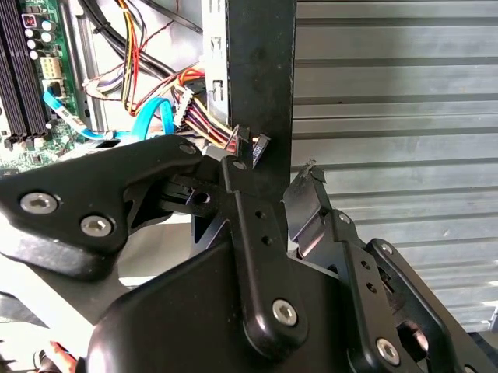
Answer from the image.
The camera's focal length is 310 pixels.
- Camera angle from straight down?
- about 22°
